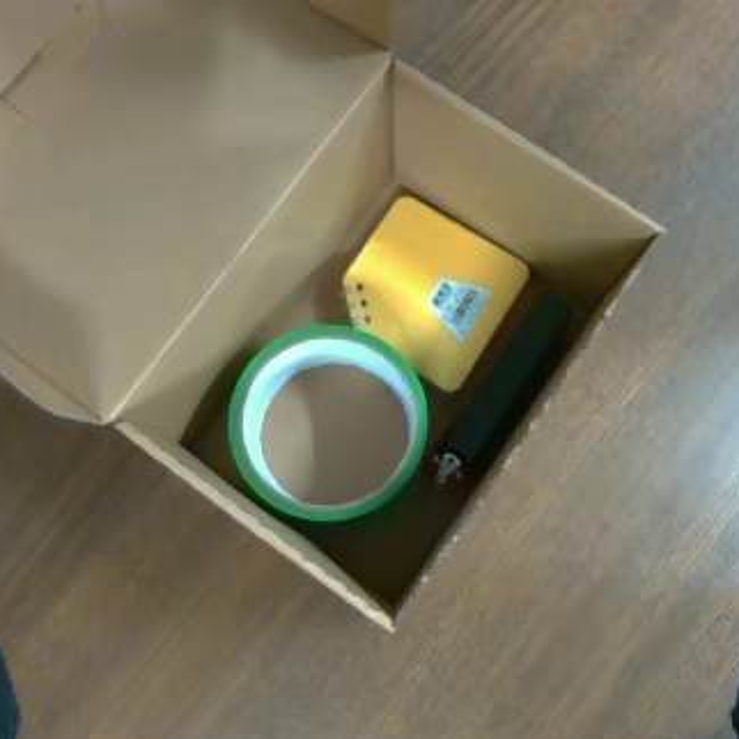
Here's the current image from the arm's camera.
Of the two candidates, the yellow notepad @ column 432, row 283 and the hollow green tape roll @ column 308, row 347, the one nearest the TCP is the hollow green tape roll.
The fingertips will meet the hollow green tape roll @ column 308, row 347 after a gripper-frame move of 0.036 m left, 0.053 m down and 0.256 m forward.
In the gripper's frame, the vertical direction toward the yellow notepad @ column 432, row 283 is down.
